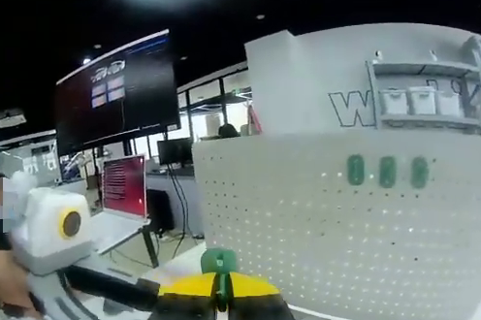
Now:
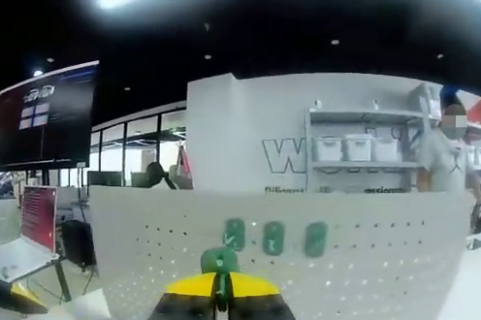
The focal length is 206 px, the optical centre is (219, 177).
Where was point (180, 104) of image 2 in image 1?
[241, 65]
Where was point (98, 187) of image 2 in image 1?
[203, 143]
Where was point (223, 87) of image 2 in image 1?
[281, 44]
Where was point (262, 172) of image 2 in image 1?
[332, 125]
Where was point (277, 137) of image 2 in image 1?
[343, 90]
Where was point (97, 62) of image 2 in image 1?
[167, 31]
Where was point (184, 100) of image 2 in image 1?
[244, 61]
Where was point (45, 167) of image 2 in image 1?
[128, 137]
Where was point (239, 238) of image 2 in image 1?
[358, 172]
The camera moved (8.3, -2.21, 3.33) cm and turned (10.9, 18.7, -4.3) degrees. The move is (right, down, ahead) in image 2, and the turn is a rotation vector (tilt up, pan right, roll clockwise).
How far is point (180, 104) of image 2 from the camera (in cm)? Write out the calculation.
In image 1: (241, 65)
Lens distortion: too large to triangulate
Estimated depth ≈ 379.9 cm
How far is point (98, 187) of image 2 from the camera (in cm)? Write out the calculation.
In image 1: (203, 143)
Lens distortion: too large to triangulate
Estimated depth ≈ 38.0 cm
